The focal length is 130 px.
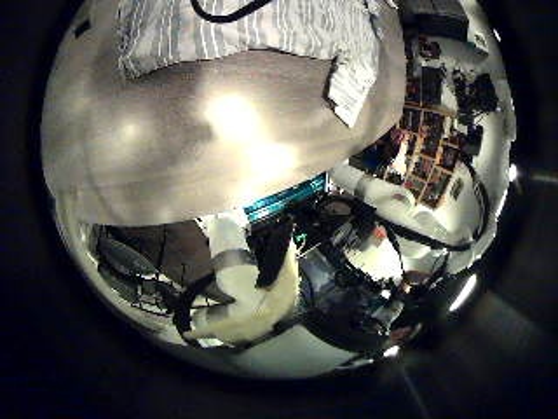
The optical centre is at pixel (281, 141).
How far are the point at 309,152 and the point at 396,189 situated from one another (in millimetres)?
315

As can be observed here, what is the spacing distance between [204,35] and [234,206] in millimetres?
283

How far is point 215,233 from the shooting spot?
255 mm

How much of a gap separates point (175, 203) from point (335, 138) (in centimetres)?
37.6

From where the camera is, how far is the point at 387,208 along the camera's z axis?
26.2cm

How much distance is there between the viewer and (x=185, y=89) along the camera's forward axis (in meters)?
0.148

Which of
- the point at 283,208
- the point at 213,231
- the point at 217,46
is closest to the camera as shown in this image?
the point at 217,46

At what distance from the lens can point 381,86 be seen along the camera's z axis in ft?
1.287

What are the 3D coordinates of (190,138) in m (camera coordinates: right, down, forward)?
(-0.132, -0.004, 0.170)

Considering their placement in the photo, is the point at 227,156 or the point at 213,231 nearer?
the point at 227,156

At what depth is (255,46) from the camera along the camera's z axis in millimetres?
155

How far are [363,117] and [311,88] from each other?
0.239 m

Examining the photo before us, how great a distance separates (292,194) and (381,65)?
0.574 metres

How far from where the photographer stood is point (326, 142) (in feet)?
1.022

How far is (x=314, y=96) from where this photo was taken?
0.256m

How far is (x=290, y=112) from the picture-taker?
0.784 ft

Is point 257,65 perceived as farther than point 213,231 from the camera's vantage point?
No

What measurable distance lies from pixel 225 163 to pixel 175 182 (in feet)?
0.303

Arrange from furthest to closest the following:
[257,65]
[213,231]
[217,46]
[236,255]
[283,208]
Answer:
[283,208] > [213,231] > [236,255] > [257,65] > [217,46]

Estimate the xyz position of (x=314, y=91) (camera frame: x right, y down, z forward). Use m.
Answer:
(0.068, -0.100, 0.253)

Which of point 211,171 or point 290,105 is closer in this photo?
point 211,171

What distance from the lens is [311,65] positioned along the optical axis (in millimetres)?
232

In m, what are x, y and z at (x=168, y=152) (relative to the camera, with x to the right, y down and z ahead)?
(-0.167, 0.017, 0.156)
